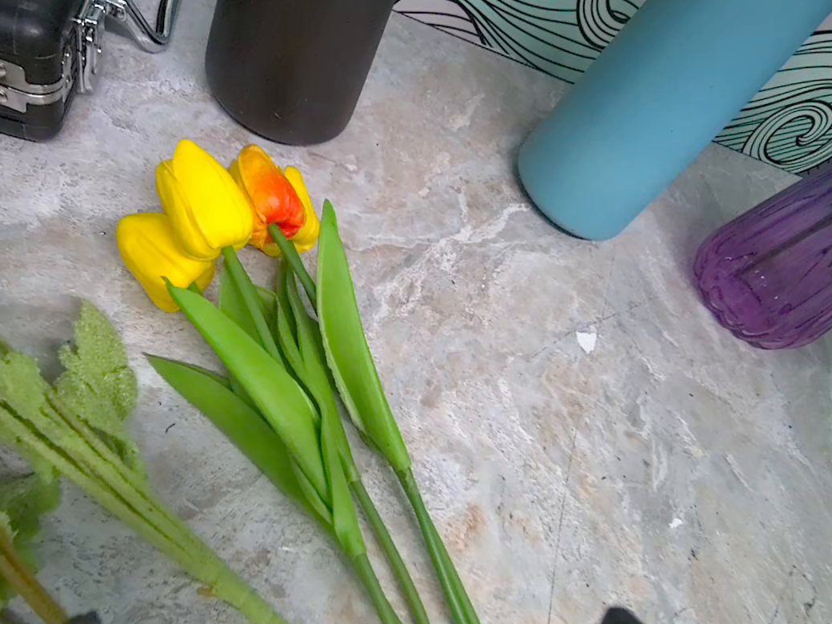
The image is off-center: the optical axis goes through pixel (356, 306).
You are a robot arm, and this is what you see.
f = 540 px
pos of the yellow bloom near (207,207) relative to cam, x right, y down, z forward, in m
[-0.058, -0.044, 0.221]
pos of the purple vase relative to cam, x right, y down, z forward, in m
[0.332, -0.050, 0.379]
